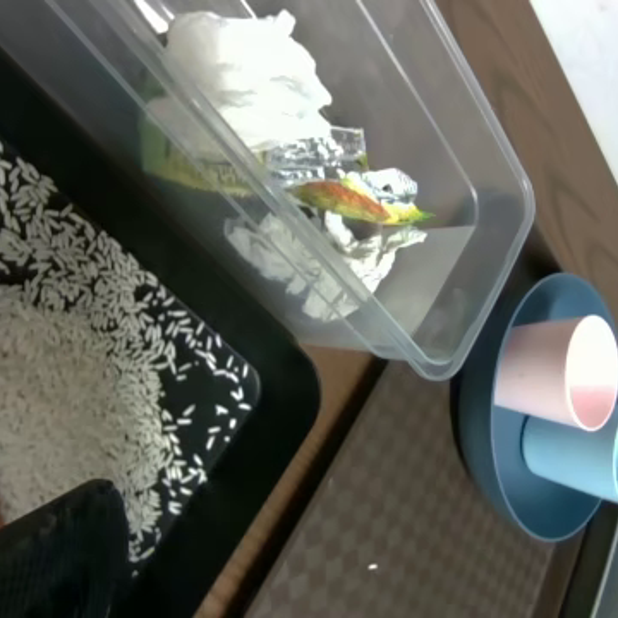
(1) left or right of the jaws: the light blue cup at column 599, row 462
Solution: Right.
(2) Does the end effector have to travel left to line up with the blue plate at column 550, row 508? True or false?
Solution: False.
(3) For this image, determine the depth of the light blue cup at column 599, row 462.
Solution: 0.40 metres.
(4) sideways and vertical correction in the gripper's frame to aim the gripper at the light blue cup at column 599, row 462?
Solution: 0.15 metres to the right, then 0.20 metres down.
